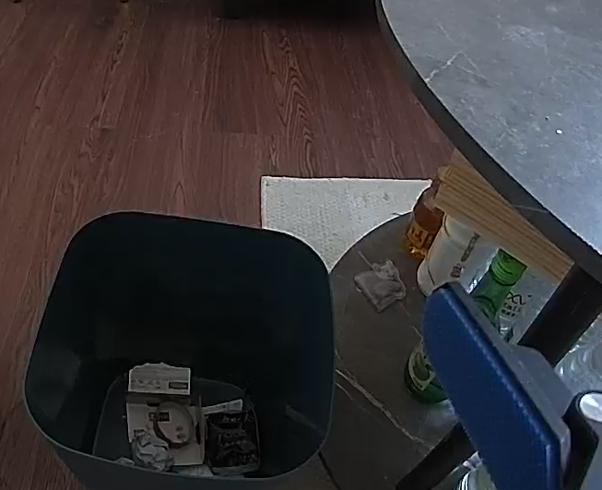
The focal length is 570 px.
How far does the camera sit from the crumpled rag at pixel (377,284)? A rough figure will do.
66 cm
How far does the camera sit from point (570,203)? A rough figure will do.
21 cm
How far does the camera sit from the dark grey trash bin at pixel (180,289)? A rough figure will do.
56 cm
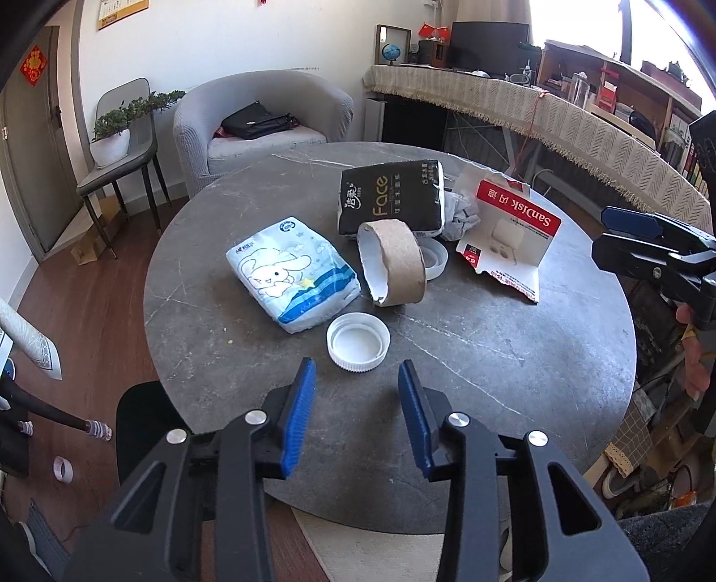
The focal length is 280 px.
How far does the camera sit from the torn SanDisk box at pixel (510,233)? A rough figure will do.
20 cm
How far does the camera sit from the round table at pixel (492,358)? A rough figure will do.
14 cm
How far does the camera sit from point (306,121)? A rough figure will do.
106 cm
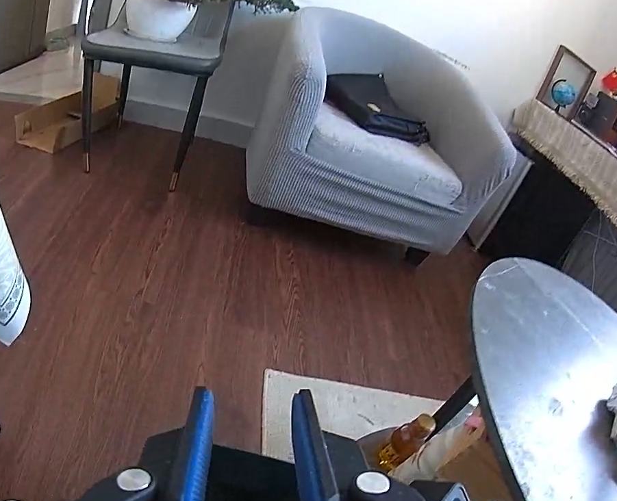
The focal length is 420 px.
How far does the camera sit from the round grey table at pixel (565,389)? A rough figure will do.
31 cm
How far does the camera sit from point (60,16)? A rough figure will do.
206 cm
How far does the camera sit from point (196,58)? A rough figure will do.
105 cm
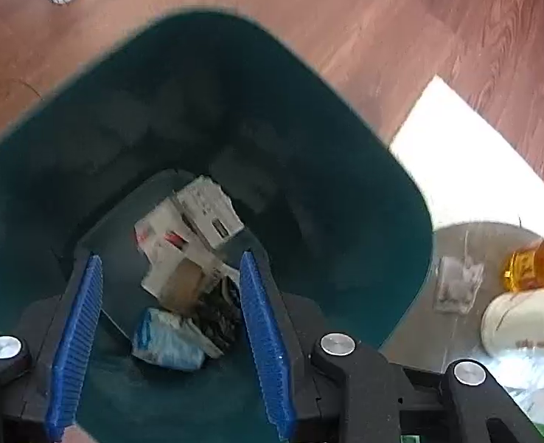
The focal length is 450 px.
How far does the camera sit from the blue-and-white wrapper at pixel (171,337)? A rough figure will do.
45 cm
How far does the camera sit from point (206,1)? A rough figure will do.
58 cm
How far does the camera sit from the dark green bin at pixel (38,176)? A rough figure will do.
26 cm
